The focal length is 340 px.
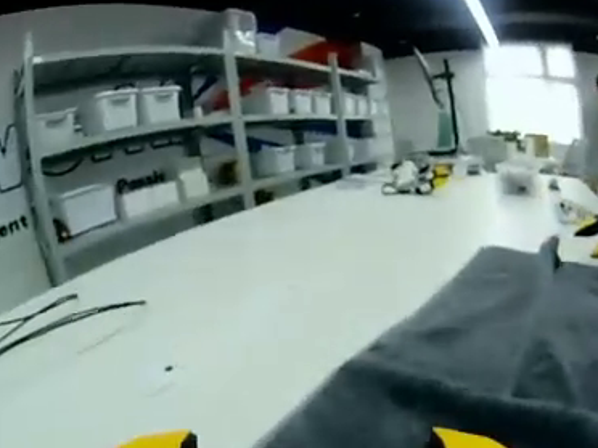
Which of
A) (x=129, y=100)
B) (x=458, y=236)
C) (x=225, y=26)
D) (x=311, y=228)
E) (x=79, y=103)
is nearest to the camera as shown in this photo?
(x=458, y=236)

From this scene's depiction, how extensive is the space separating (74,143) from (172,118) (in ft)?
2.288

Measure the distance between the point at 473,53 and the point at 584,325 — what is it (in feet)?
19.880

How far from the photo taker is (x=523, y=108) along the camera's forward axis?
444.8cm

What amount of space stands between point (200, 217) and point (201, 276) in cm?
241.3

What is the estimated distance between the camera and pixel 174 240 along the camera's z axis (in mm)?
927

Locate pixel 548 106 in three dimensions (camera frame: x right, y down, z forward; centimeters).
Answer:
(391.0, -210.7, 417.1)

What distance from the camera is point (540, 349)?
0.243m

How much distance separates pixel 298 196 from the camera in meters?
1.340

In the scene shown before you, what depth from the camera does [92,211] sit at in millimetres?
1915

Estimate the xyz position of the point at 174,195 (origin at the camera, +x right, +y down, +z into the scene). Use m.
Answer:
(-0.929, -0.241, 2.445)

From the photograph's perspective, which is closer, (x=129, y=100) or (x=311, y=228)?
(x=311, y=228)

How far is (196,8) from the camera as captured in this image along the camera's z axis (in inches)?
110.46

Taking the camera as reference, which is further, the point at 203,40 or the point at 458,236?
the point at 203,40

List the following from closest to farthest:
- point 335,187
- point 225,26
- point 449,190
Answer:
point 449,190
point 335,187
point 225,26

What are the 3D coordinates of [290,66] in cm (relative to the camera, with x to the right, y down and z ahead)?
(-9.5, -157.0, 312.5)

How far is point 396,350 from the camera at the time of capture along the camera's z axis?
0.288 m

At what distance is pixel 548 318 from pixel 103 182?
2.698 metres

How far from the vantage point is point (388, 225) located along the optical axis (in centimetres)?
74.8

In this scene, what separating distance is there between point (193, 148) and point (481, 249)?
281.2 centimetres

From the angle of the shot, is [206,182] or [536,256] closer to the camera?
[536,256]

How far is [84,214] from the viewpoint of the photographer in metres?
1.865

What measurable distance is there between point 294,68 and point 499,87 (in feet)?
11.984
